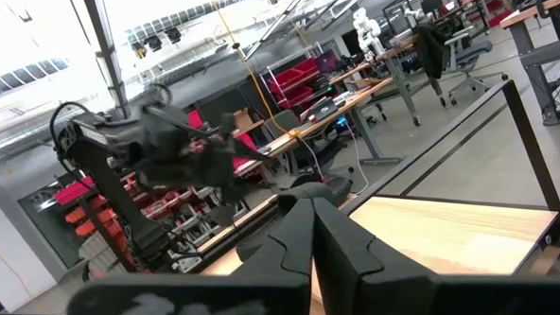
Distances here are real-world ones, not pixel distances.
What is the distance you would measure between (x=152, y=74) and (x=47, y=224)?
2.691 metres

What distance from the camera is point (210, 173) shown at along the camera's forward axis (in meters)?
0.475

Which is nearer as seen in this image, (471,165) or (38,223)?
(471,165)

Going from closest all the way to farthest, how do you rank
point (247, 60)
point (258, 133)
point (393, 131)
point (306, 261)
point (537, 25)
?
point (306, 261) → point (537, 25) → point (258, 133) → point (393, 131) → point (247, 60)

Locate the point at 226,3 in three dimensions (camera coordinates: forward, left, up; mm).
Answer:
(4656, 816, 2350)

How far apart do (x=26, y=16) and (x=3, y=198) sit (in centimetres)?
269.5

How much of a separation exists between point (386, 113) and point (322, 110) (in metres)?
2.657

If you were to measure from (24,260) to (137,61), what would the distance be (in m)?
3.244

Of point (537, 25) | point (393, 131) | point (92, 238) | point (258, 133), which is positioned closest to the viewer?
point (537, 25)

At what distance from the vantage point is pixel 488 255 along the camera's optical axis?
0.276 m

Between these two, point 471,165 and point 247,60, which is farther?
point 247,60

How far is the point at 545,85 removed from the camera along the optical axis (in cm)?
230.9

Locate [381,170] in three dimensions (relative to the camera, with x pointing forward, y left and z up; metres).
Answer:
(3.175, -1.054, -0.137)

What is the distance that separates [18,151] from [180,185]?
5.269m

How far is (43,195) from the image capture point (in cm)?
443.8

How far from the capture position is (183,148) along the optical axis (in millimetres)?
454

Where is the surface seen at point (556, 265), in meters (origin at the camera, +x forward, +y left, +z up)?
(0.279, -0.255, -0.099)

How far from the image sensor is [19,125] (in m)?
3.999

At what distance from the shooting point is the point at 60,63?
368.2 centimetres

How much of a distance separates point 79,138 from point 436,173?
8.490ft

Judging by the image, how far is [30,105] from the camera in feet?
12.691

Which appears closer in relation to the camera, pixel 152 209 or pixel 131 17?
pixel 152 209

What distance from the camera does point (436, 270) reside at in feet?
0.948
